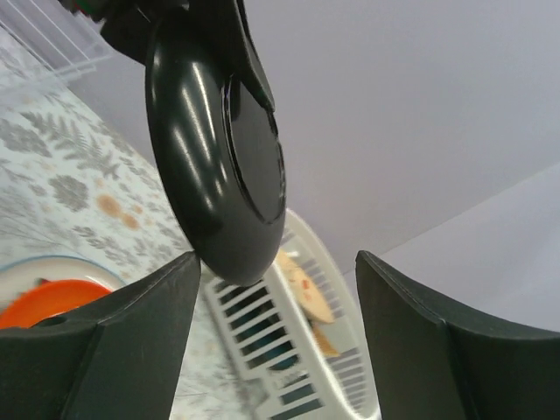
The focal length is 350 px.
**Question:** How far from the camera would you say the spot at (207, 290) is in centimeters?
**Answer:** approx. 59 centimeters

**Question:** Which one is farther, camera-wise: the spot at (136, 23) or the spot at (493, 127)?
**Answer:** the spot at (493, 127)

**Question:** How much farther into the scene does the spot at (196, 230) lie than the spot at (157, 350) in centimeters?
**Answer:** approx. 4 centimeters

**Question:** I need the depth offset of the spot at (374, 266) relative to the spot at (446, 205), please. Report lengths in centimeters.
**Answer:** approx. -68 centimeters

